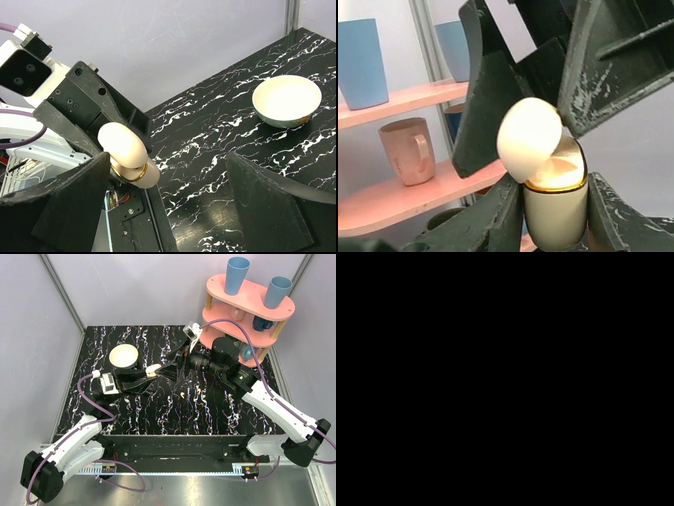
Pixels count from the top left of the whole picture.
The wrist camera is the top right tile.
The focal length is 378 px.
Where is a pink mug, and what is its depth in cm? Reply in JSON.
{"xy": [408, 151], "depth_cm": 65.6}
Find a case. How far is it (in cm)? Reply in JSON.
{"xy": [555, 209], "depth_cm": 11.9}
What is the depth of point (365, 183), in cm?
77.6
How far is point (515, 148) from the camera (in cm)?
11.7
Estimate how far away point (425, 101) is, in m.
0.59
